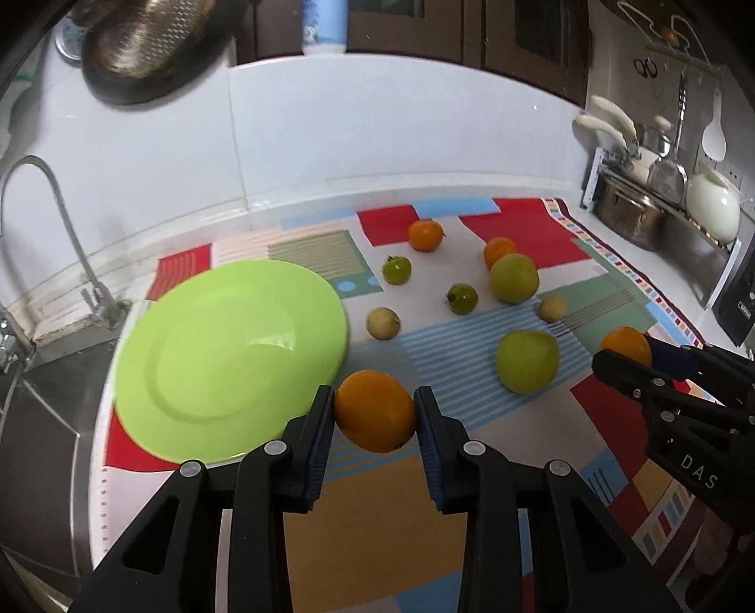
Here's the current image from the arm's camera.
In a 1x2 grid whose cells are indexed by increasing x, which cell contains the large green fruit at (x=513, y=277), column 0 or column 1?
column 1
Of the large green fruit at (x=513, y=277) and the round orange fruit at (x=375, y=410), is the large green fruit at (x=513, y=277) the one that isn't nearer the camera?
yes
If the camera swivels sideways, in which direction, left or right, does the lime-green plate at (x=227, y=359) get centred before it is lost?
left
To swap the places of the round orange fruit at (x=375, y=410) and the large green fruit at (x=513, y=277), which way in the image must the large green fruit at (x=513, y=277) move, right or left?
left
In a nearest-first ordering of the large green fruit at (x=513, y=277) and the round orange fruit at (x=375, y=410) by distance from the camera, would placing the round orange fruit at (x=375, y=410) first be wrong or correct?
correct
